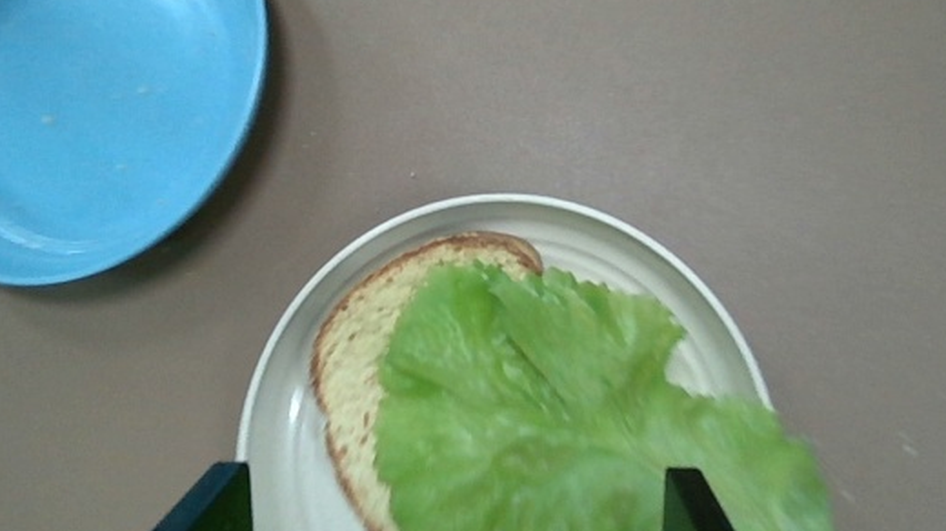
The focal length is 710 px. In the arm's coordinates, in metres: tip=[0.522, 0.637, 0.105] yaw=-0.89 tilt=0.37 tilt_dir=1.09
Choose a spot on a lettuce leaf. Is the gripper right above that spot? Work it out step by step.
Lettuce leaf: pixel (532, 422)
Spot straight below the gripper: (514, 449)
Gap right in the picture ≈ 0.006 m
Gap up in the picture ≈ 0.008 m
Picture right, in the arm's axes = (cos(yaw), sin(yaw)) = (cos(-0.89), sin(-0.89)) = (0.629, -0.777)
Picture up, in the arm's axes = (-sin(yaw), cos(yaw)) = (0.777, 0.629)
Move = gap right · picture right + gap up · picture up = 0.006 · (0.629, -0.777) + 0.008 · (0.777, 0.629) = (0.010, 0.000) m
Goal = tip + move = (0.522, 0.637) + (0.010, 0.000) = (0.532, 0.637) m
Distance to move = √(0.010² + 0.000²) = 0.010 m
Lined up (within 0.02 m)? 0.010 < 0.02, so yes
